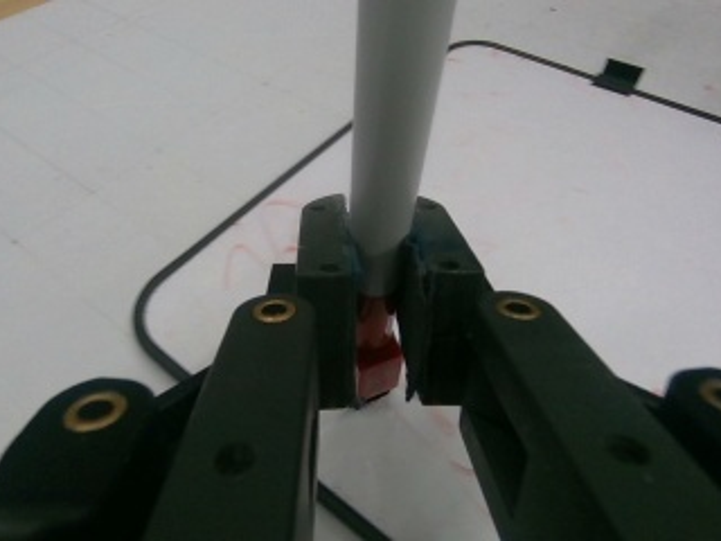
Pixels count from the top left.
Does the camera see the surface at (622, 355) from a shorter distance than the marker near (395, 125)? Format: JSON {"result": false}
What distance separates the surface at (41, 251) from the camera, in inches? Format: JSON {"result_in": 6.1}
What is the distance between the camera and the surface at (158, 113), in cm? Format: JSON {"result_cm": 20.3}
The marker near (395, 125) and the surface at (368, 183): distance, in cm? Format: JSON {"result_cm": 1.3}
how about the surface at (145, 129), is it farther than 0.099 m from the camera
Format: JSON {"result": true}
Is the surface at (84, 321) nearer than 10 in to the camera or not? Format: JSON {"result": true}
